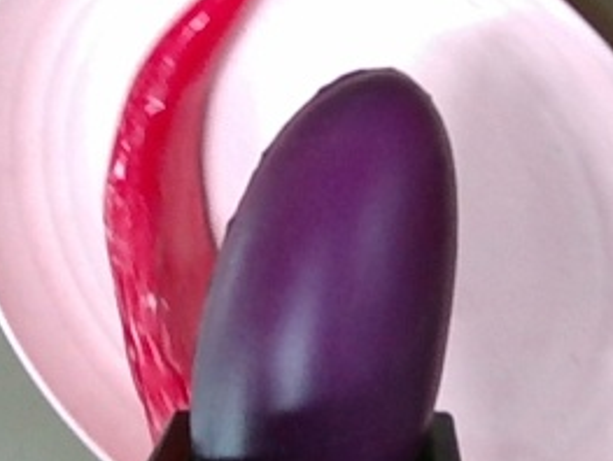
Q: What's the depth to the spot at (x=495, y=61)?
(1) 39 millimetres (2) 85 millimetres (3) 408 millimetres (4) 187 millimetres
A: 4
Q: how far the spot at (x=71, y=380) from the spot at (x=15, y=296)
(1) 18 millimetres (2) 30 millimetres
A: 2
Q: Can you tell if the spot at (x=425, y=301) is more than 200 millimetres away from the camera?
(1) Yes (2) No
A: 2
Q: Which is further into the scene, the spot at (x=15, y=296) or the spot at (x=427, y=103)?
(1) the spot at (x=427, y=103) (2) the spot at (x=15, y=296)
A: 2
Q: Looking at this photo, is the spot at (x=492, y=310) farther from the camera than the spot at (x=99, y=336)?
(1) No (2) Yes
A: 1
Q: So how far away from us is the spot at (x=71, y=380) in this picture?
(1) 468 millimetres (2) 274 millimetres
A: 2
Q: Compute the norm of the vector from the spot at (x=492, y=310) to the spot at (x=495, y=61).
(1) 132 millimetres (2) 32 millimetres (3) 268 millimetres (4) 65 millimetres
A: 4
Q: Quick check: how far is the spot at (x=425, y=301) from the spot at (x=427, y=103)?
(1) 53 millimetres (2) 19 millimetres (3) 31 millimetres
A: 3
